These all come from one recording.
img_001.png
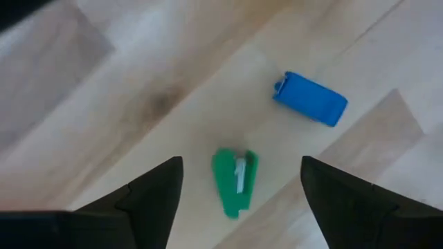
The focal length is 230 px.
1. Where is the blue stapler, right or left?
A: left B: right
B: right
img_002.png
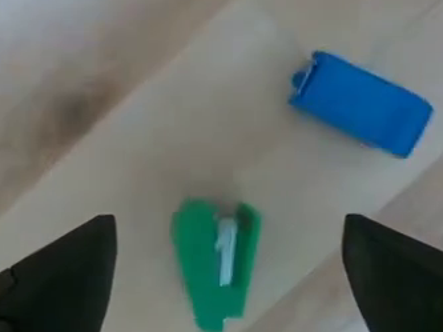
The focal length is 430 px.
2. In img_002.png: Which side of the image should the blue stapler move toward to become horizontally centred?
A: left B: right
A: left
